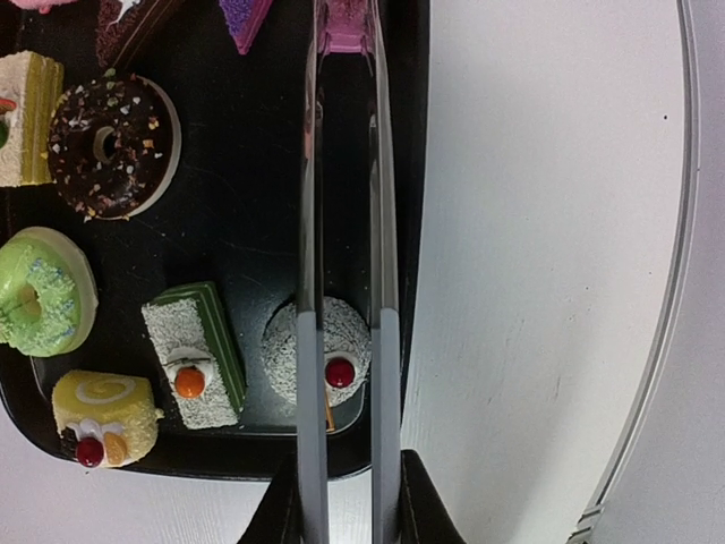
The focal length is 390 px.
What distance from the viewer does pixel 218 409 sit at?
6.54 inches

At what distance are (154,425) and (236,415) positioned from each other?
0.056m

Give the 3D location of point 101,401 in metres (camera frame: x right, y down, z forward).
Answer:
(-0.127, 0.065, 0.160)

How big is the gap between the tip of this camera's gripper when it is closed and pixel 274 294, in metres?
0.114

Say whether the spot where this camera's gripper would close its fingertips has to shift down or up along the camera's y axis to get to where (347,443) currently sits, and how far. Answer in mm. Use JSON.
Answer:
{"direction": "down", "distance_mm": 47}

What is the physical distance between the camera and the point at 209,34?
0.158m

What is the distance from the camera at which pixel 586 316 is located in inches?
8.72

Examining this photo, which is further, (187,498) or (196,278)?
(187,498)

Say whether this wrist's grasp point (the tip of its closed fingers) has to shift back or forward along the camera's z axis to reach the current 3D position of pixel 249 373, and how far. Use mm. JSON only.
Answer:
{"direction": "forward", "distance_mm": 107}

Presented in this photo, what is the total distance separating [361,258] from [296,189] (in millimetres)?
47

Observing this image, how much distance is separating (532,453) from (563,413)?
3.8cm

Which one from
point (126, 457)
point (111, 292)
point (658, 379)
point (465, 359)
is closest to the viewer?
point (126, 457)

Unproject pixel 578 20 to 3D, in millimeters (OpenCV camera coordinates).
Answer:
(137, -154, 176)

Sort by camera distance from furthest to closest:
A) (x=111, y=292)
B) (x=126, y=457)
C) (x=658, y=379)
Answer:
(x=658, y=379), (x=111, y=292), (x=126, y=457)

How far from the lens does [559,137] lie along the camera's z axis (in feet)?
0.630

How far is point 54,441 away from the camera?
0.176 meters

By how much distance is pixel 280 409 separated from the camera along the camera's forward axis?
0.208 metres

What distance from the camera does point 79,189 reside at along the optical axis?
13.8cm

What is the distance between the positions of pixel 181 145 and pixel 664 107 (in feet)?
1.004

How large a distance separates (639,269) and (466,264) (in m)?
0.139

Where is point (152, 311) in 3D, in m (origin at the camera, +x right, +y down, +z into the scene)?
(-0.087, 0.017, 0.152)

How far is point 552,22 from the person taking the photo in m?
0.175

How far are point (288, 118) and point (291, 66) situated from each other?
0.087 feet

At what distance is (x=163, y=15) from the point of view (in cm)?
13.7

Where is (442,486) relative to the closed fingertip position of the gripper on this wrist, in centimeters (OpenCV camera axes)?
(6.2, 9.7, 14.6)

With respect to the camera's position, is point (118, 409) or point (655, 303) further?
point (655, 303)

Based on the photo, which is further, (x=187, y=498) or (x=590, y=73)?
(x=187, y=498)
